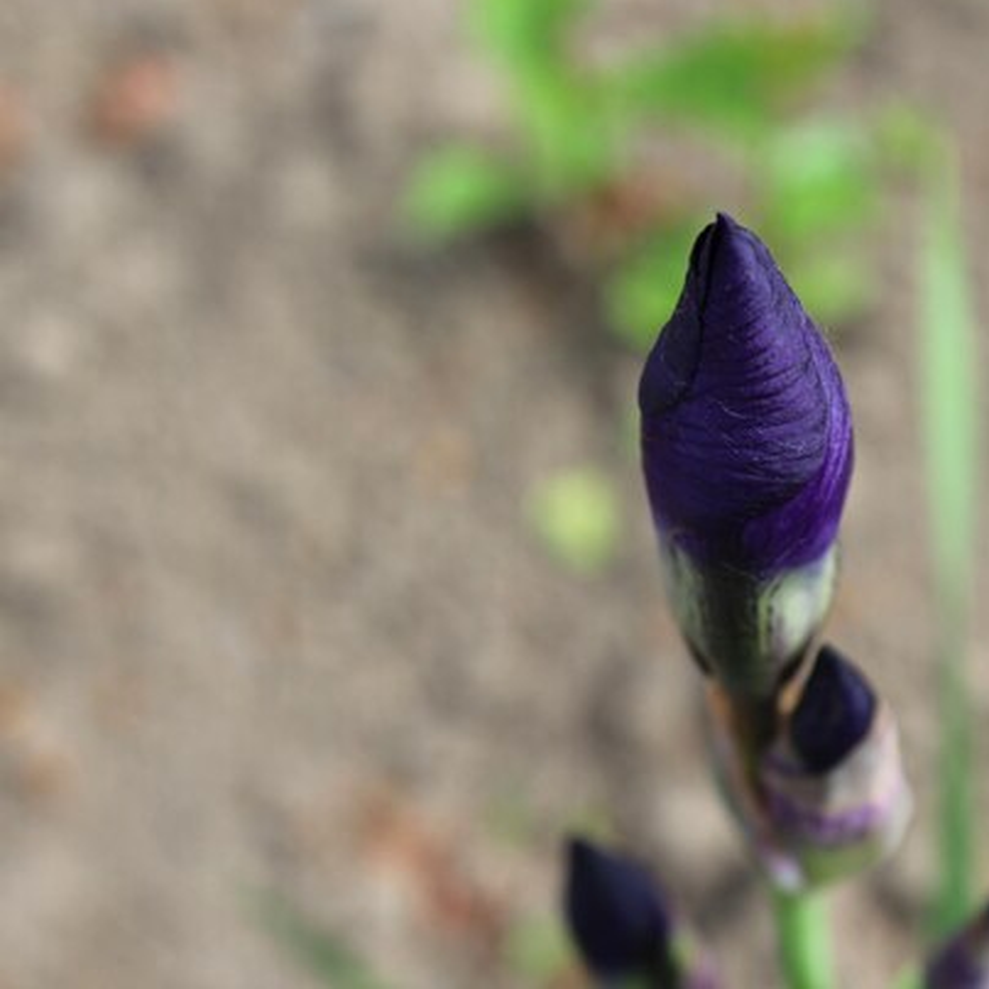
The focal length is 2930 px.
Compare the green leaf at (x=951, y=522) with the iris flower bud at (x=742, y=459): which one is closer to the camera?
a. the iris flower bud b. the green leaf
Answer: a.
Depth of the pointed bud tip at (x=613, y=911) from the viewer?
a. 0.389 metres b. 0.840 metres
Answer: a.
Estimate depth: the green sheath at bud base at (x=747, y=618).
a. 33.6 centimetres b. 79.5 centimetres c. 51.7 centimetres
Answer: a.
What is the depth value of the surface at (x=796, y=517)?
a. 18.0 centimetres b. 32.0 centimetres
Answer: b.
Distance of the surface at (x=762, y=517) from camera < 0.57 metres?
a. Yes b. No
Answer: a.
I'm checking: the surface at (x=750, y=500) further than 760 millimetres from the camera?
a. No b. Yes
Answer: a.
